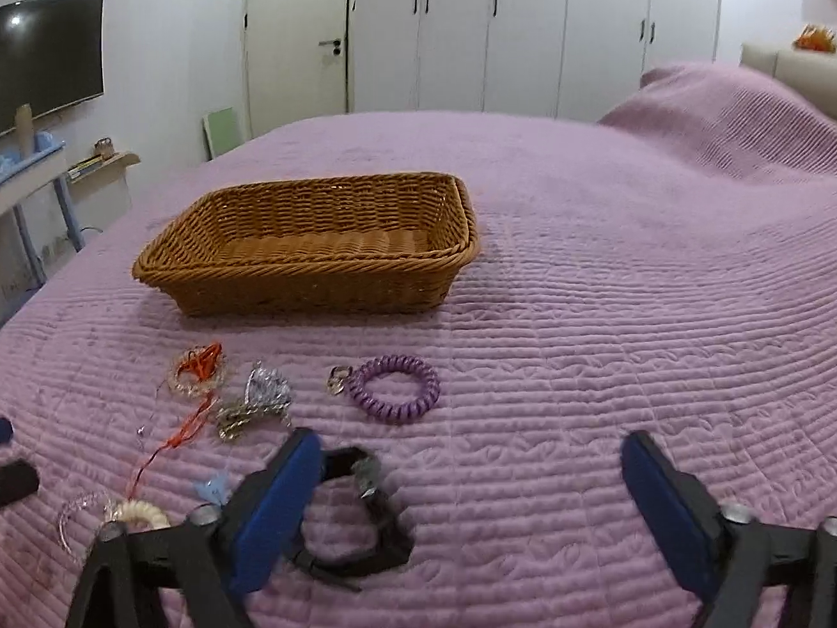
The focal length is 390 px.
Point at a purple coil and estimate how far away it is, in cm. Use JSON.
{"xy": [392, 412], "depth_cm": 21.8}
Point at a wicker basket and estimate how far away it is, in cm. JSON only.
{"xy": [367, 242], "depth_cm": 37.2}
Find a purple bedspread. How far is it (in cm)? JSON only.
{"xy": [723, 277], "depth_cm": 38.3}
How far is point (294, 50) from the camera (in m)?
2.04
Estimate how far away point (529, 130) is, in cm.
107.9
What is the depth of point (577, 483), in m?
0.19
